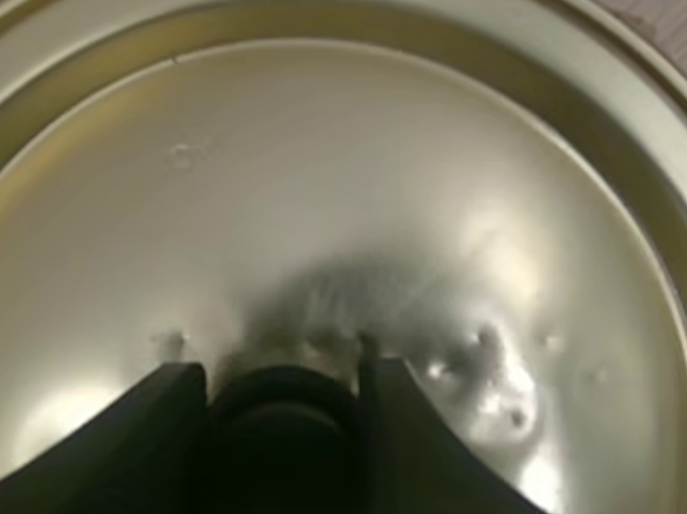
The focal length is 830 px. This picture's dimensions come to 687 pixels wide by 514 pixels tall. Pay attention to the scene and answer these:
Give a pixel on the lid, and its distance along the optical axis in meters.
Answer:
(326, 236), 0.146 meters

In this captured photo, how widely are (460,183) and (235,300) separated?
44 millimetres

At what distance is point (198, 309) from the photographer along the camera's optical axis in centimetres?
14.5

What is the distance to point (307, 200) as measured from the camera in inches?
5.72

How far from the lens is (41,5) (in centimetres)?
13.5

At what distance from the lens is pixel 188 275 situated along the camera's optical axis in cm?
14.5

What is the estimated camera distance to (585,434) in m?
0.149

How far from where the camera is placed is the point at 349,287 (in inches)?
5.75

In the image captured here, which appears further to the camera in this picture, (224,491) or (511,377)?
(511,377)

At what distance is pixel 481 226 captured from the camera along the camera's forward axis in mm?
146

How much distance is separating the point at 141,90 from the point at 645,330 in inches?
3.94

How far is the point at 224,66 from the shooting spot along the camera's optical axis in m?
0.144

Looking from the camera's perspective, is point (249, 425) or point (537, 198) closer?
point (249, 425)

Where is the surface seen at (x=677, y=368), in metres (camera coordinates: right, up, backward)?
(0.063, -0.021, -0.153)

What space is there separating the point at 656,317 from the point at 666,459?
0.089 feet

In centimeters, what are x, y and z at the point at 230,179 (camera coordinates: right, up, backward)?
(-1.9, 1.4, -14.5)

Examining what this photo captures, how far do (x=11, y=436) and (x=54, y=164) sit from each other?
0.155ft

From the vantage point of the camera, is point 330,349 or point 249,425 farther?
point 330,349
